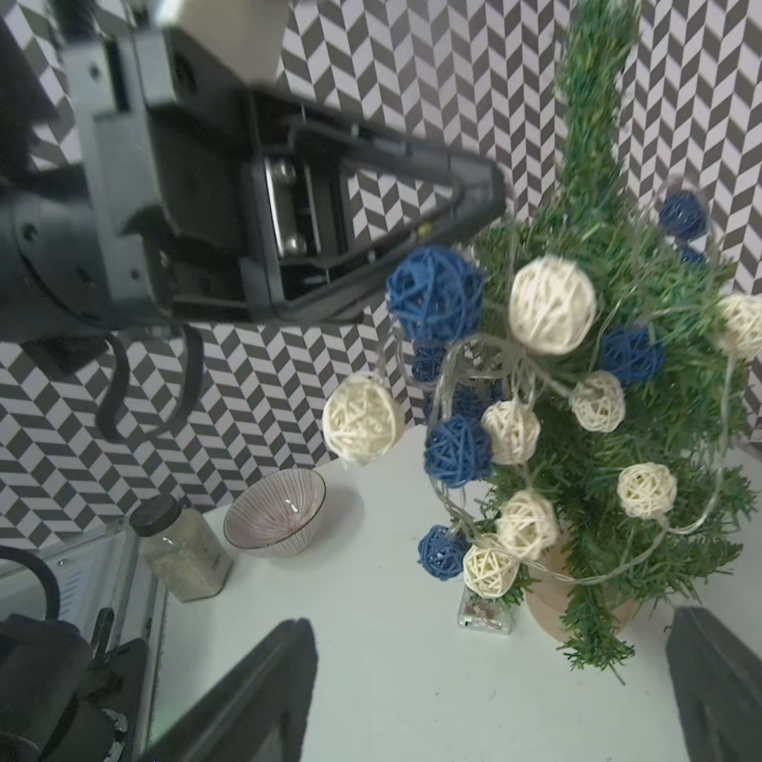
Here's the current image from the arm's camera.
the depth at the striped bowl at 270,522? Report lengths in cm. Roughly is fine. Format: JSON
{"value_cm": 52}
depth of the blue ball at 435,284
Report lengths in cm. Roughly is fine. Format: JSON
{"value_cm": 13}
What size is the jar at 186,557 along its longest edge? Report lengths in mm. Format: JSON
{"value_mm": 121}
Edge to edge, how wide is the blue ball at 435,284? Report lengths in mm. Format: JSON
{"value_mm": 29}
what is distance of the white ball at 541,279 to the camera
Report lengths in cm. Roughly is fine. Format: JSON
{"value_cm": 15}
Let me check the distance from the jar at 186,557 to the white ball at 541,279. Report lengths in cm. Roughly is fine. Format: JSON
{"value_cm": 46}
